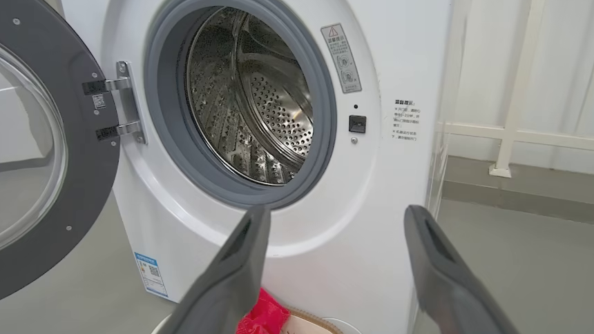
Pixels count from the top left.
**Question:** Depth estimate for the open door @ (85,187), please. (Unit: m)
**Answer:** 0.614 meters

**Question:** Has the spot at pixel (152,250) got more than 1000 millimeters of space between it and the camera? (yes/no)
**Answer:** no

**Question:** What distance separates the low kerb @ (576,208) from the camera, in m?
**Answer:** 1.100 meters

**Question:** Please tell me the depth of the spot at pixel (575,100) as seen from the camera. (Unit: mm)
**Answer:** 1195 millimeters

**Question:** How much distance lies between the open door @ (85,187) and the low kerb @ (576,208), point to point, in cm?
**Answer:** 144.8 centimeters

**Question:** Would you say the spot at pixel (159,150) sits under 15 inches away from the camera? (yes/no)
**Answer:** no

